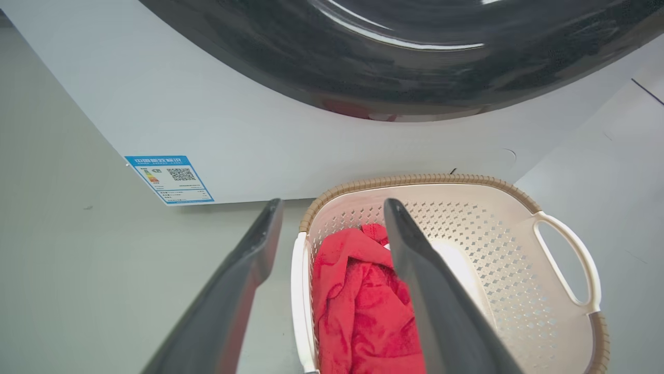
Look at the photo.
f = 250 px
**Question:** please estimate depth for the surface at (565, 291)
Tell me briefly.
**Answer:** Somewhere near 262 millimeters.

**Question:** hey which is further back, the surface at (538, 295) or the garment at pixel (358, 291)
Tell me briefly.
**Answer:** The surface at (538, 295), by depth.

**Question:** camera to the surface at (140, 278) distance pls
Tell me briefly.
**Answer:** 341 millimeters, roughly.

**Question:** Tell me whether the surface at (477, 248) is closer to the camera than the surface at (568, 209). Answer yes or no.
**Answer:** Yes.

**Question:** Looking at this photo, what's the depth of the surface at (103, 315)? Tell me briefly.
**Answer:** I'd estimate 312 millimeters.

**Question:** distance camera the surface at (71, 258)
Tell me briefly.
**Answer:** Looks like 350 millimeters.

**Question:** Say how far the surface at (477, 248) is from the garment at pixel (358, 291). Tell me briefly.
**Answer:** Close to 222 millimeters.

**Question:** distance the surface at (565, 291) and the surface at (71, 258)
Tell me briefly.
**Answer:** About 644 millimeters, straight-line.

